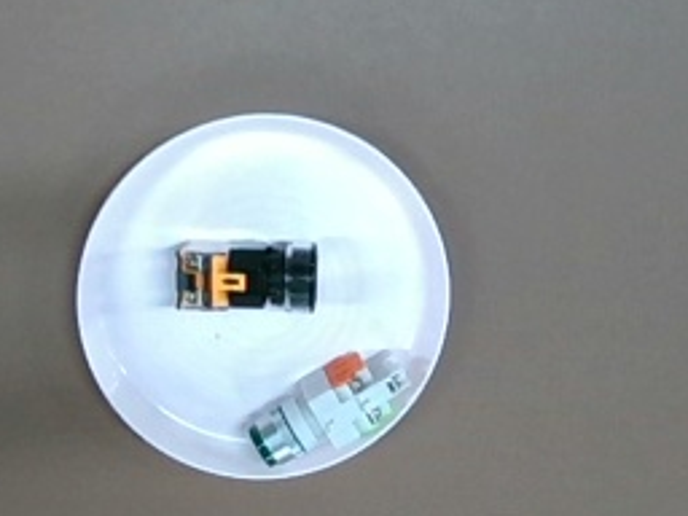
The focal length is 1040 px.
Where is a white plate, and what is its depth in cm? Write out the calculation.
Location: (189, 374)
Opposite edges: (79, 296), (447, 296)
Size in pixels = 447 - 79 = 368 px
Actual size ≈ 18.3 cm
Depth = focal length · actual size / size in pixels = 1040 · 18.3 / 368 = 51.7 cm
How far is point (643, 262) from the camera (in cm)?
54.7
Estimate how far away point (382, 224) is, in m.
0.525
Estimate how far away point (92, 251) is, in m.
0.503
